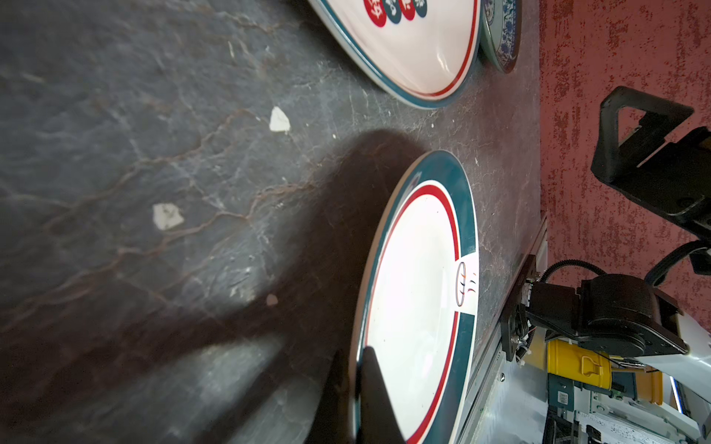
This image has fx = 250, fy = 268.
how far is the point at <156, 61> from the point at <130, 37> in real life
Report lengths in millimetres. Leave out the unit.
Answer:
6
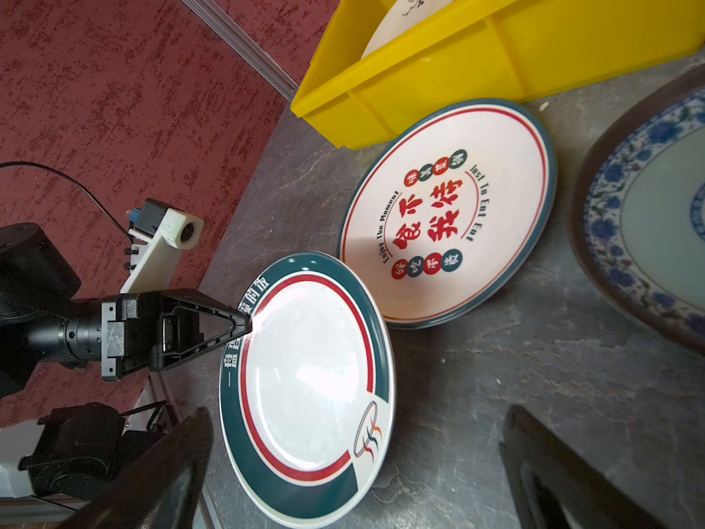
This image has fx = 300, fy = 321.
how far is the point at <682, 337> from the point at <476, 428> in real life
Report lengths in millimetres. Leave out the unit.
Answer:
107
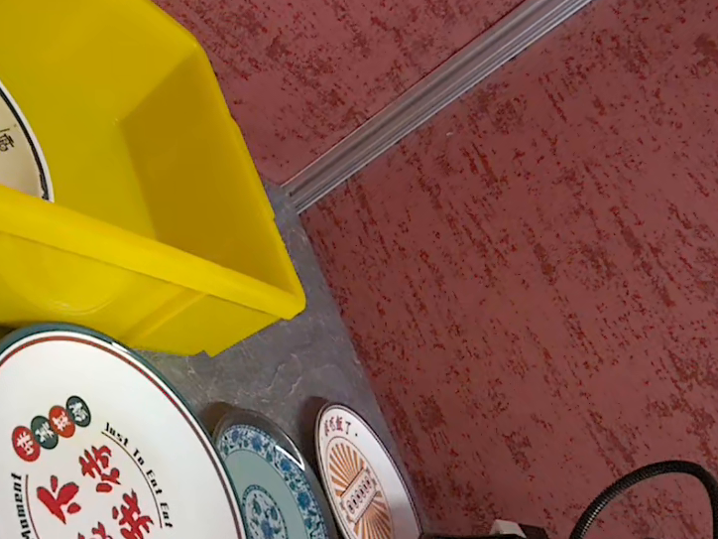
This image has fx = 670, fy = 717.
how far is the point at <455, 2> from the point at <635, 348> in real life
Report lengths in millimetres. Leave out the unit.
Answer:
403
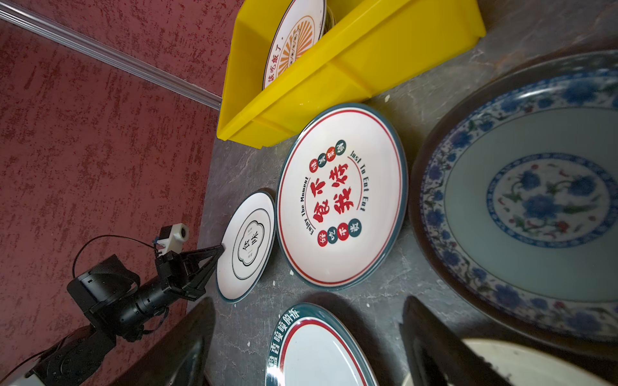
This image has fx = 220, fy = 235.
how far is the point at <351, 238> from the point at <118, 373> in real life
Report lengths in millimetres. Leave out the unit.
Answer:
782
